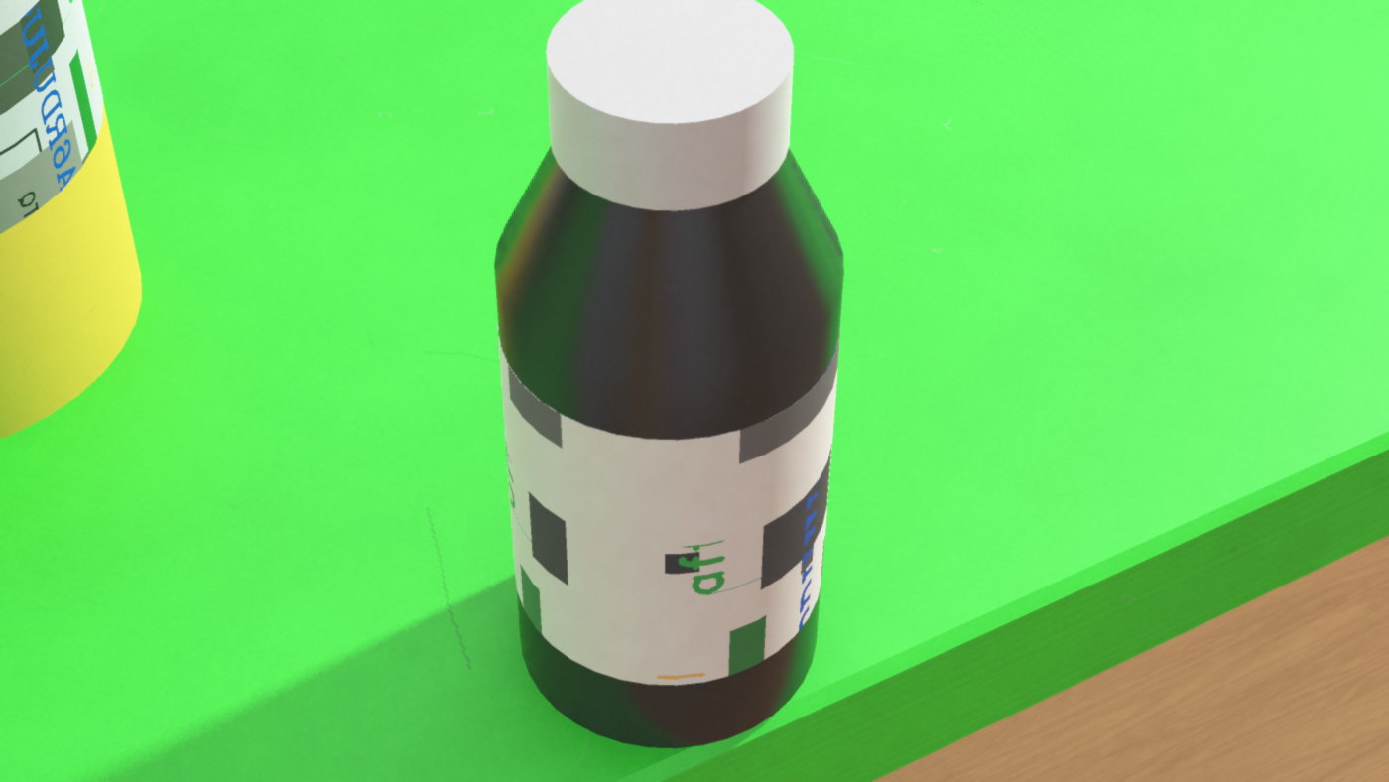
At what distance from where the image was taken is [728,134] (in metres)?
0.257

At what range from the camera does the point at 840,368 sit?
15.05 inches

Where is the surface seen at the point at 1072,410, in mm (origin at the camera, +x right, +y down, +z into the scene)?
(65, 3, 375)

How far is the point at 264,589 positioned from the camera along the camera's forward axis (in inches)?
13.53

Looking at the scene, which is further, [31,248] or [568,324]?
[31,248]

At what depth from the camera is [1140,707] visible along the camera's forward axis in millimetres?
1507

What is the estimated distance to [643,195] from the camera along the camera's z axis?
10.28 inches

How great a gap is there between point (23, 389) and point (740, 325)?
0.151m

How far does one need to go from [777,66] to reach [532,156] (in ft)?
0.555

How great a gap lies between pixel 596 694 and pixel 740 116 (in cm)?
10.0

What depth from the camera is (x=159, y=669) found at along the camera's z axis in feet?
1.089

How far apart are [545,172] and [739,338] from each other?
0.107 feet

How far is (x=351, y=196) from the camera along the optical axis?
416 millimetres

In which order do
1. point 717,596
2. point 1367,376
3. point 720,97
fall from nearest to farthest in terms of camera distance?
point 720,97, point 717,596, point 1367,376

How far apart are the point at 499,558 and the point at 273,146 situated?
0.392ft

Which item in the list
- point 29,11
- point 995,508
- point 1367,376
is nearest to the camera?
point 29,11

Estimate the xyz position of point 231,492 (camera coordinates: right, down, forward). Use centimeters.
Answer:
(-7.6, 1.7, 35.9)

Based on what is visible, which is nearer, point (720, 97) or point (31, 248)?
point (720, 97)

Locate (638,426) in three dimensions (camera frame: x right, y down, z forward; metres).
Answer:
(-0.007, 0.004, 0.276)

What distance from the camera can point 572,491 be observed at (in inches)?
11.40

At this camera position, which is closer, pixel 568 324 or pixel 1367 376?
pixel 568 324

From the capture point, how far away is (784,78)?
26.0cm

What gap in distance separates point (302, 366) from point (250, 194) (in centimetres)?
5.1
